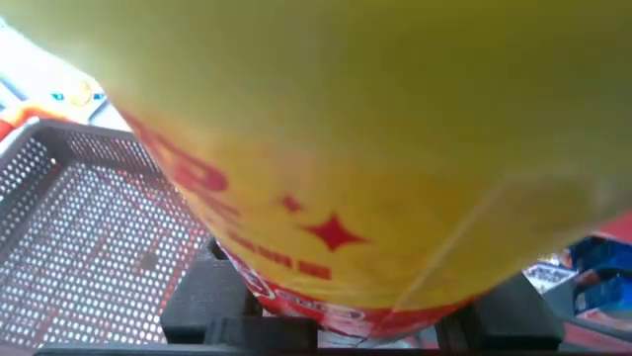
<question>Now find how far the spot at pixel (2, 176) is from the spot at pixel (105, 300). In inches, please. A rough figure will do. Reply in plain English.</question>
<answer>Looks like 10 inches.</answer>
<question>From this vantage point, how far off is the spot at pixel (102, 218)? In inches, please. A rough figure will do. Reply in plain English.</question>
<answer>Around 20 inches.</answer>
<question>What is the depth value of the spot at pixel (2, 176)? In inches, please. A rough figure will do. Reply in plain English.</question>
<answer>It's about 19 inches away.</answer>
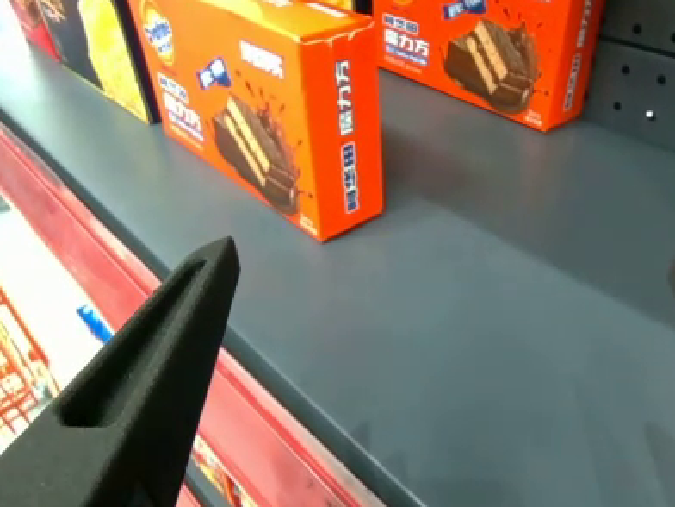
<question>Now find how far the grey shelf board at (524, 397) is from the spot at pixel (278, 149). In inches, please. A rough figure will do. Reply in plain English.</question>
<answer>Looks like 6 inches.</answer>
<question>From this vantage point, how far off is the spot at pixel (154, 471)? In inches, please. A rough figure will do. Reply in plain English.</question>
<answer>Around 3 inches.</answer>
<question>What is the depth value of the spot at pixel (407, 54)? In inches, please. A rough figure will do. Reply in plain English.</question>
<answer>It's about 17 inches away.</answer>
